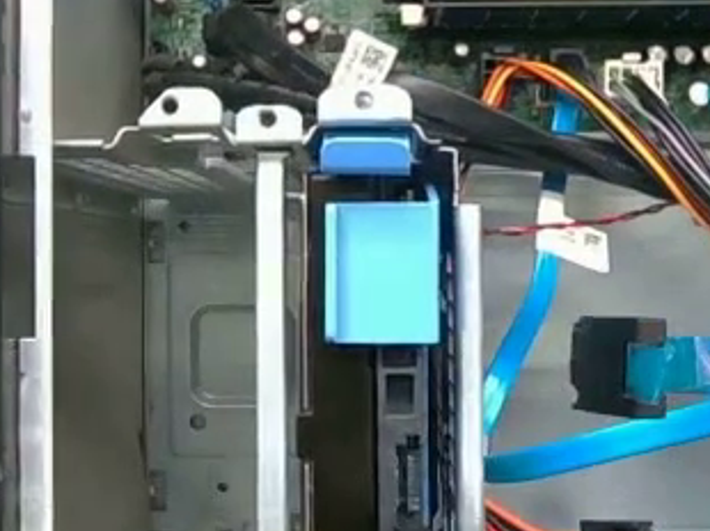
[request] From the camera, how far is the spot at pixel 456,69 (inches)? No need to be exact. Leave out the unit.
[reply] 12
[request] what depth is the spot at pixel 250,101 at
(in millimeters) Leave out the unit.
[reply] 258
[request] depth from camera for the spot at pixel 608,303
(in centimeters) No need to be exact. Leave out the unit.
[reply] 33
